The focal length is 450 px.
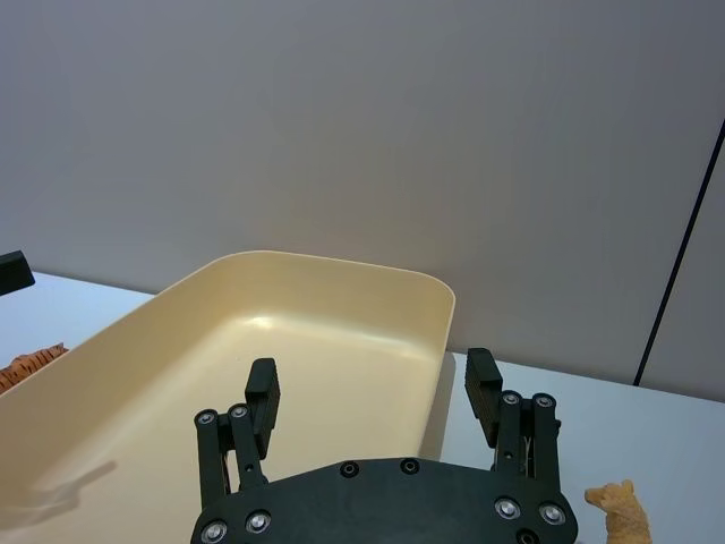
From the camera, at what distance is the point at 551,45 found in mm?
337

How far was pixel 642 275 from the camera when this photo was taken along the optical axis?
38.7 cm

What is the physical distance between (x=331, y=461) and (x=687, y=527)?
9.71 inches

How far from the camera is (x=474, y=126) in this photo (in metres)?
0.375

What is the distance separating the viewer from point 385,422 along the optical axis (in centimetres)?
36.9

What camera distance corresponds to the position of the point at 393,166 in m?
0.407

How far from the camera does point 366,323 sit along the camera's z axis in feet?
1.518

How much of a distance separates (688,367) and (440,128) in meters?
0.316

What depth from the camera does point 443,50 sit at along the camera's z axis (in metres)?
0.358

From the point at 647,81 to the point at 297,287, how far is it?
354 millimetres

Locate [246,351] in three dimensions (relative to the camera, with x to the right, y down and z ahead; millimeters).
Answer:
(-119, 80, 446)

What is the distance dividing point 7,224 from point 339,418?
0.517 meters

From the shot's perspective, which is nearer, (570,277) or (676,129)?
(676,129)

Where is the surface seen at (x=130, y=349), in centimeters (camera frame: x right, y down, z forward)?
(-19.2, 6.4, 36.2)

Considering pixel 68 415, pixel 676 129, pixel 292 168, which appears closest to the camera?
pixel 68 415

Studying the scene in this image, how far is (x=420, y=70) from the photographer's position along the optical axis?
0.369 meters

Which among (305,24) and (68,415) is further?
(305,24)

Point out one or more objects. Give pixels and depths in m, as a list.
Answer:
- small tan animal toy (619, 512): 0.233 m
